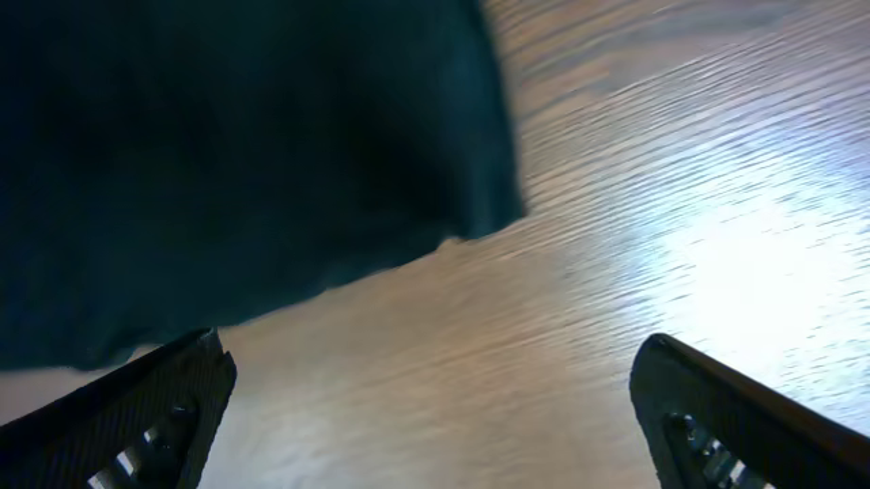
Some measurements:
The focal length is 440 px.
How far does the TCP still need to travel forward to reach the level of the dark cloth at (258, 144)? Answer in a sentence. Along where the gripper points, the separation between its tips and the dark cloth at (258, 144) is 7.4 centimetres.
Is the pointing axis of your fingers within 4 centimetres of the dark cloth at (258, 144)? No.
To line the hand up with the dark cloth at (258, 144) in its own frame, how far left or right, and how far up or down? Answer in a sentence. The sideways and vertical offset from the gripper's axis to the dark cloth at (258, 144) is 5.8 centimetres to the left and 4.0 centimetres up.
